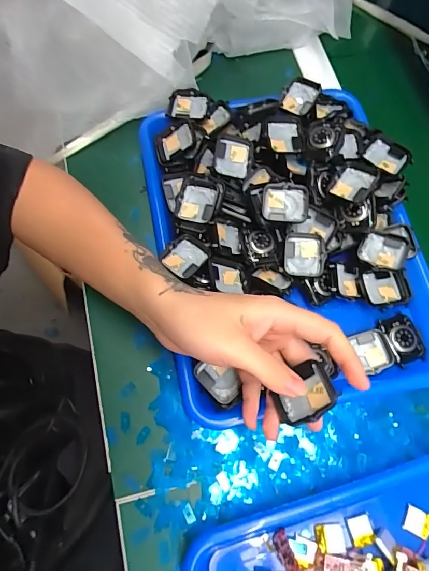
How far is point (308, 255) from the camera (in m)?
0.357
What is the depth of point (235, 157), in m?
0.366
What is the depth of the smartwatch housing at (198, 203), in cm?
36.6
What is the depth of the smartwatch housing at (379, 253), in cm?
37.0
